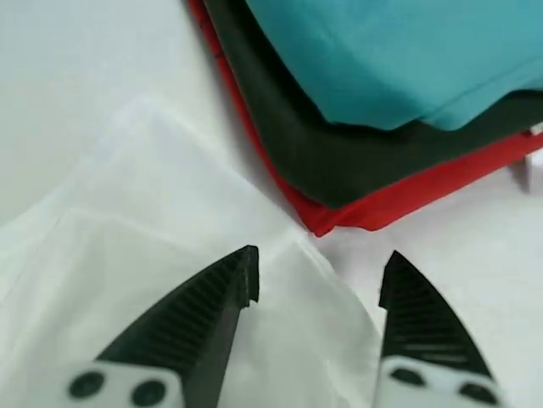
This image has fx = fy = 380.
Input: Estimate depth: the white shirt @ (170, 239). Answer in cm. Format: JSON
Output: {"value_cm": 16.4}
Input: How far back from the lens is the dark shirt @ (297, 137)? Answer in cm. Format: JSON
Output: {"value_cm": 12.3}
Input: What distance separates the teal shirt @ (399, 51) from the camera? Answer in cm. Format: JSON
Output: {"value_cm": 9.4}
